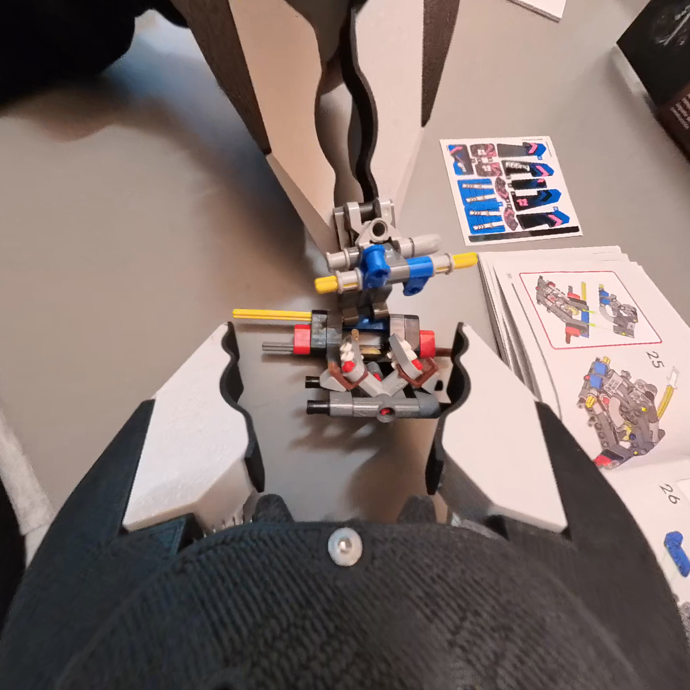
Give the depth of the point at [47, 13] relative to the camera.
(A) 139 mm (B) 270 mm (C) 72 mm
A
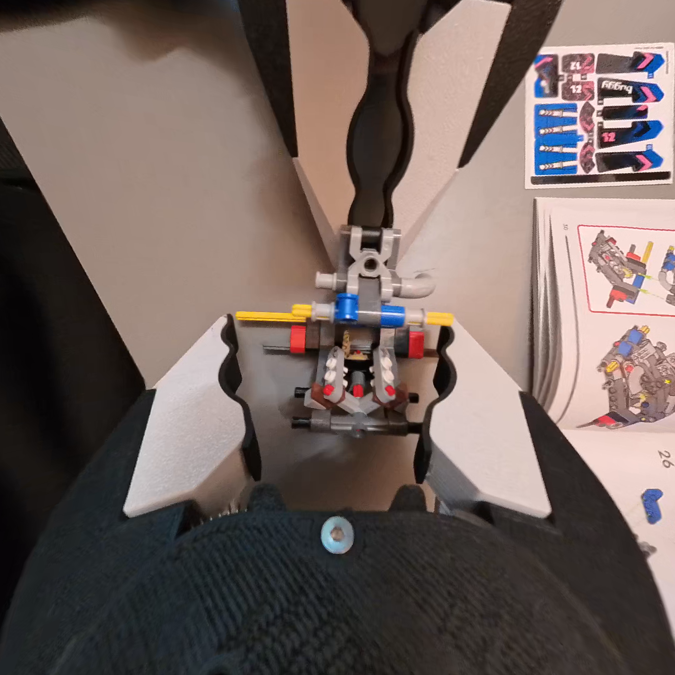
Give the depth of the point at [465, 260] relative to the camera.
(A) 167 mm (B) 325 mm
A
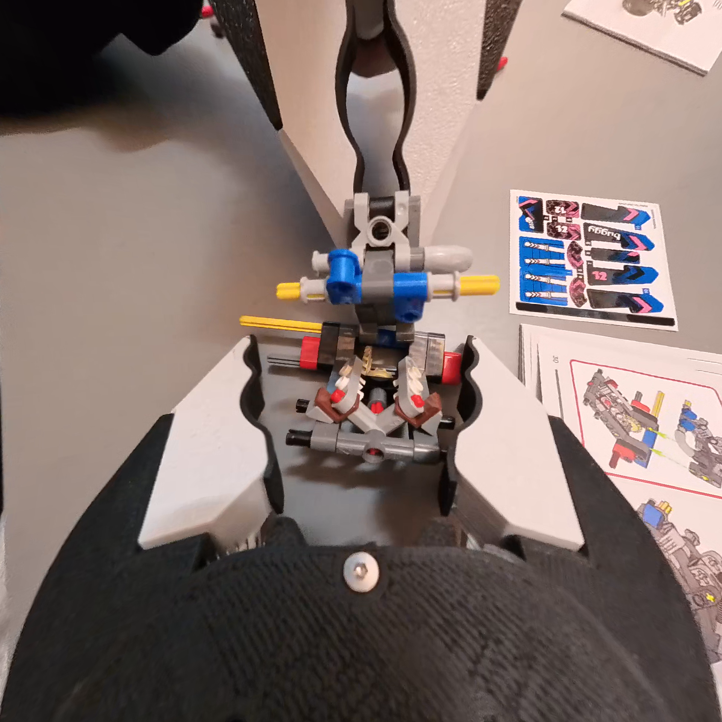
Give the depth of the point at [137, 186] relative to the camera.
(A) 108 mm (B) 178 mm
B
